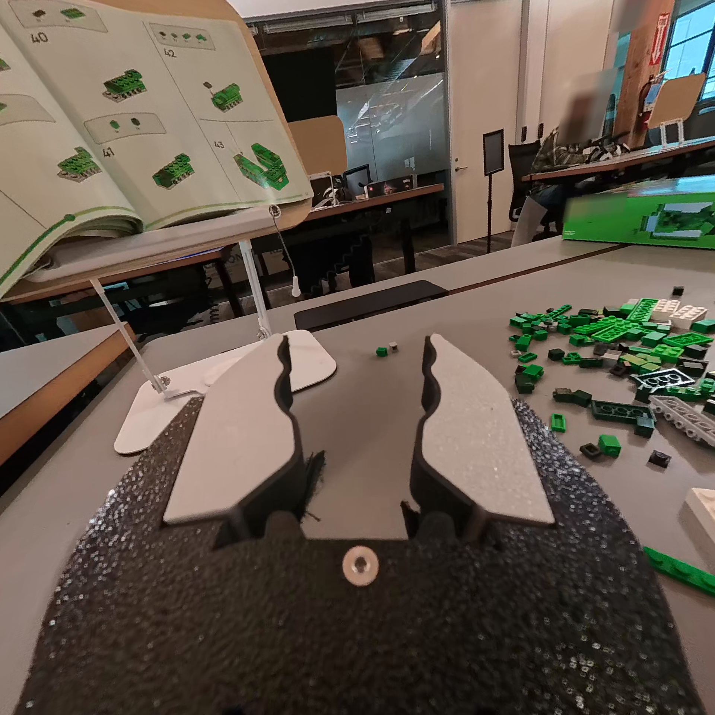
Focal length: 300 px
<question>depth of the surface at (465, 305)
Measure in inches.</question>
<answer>approx. 16.9 in</answer>
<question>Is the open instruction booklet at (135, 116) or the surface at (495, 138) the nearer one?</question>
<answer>the open instruction booklet at (135, 116)</answer>
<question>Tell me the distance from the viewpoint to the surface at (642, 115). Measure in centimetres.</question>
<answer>approx. 263.2 cm</answer>
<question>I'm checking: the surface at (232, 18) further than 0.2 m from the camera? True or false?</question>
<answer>true</answer>
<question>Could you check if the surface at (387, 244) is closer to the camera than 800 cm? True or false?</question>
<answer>true</answer>
